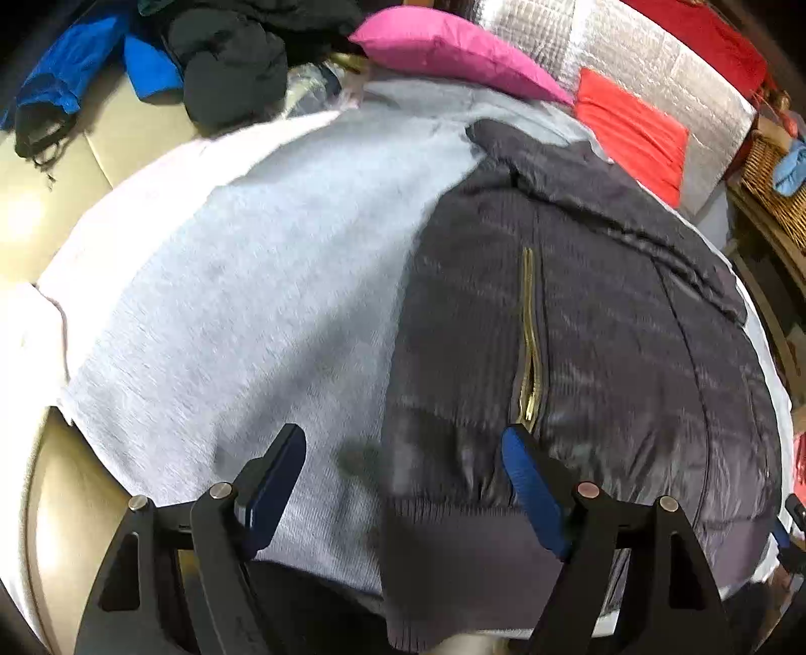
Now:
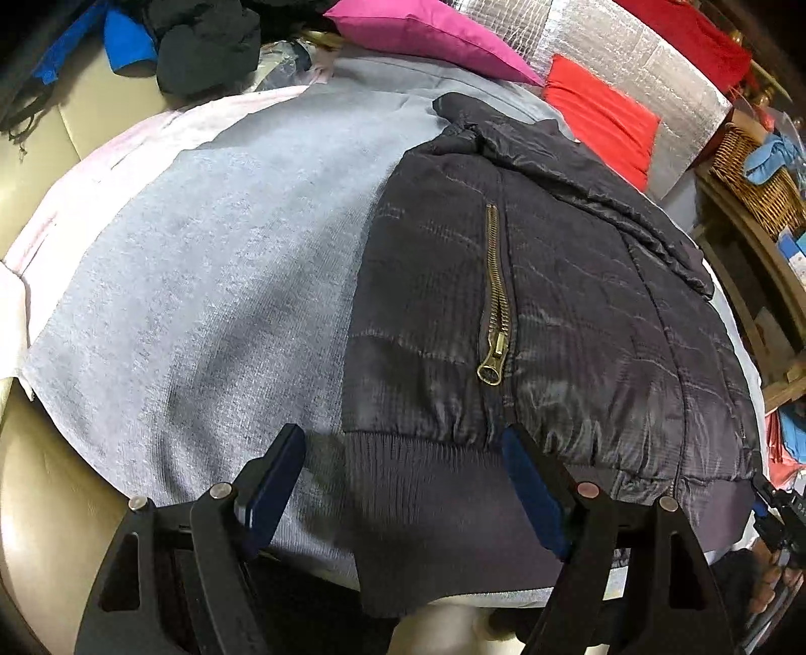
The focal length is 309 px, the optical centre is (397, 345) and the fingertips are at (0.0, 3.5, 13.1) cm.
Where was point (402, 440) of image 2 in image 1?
[432, 504]
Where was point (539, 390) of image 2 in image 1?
[565, 452]
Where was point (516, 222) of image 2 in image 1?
[551, 267]
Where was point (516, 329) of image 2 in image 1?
[547, 390]
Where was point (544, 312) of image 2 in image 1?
[575, 369]
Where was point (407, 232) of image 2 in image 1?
[443, 287]
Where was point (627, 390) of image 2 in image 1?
[650, 447]
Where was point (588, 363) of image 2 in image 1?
[614, 420]
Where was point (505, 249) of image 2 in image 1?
[540, 299]
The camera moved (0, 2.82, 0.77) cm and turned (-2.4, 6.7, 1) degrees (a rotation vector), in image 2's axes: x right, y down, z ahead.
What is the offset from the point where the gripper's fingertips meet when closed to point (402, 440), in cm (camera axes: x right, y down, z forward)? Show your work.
In image 1: (432, 504)
Lens distortion: too large to triangulate
Estimated depth ≈ 12.7 cm
Right of the camera = (x − centre x) × depth ÷ focal length = (402 − 397) × 12.7 ÷ 309 = 0.2 cm
Down from the camera = (y − centre y) × depth ÷ focal length = (440 − 345) × 12.7 ÷ 309 = 3.9 cm
From the fingertips = (right, down, depth) − fingertips = (0.2, 3.9, 12.7) − (0.0, 3.5, 13.1) = (0.2, 0.4, -0.4) cm
Would the fingertips close on that exact spot? yes
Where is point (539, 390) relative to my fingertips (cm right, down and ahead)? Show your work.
In image 1: (565, 452)
Lens distortion: too large to triangulate
Estimated depth ≈ 15.0 cm
Right of the camera ≈ 7.5 cm
Down from the camera ≈ 2.4 cm
From the fingertips = (right, down, depth) − fingertips = (7.5, 2.4, 15.0) − (0.0, 3.5, 13.1) = (7.5, -1.1, 1.9) cm
Would the fingertips close on that exact spot? no
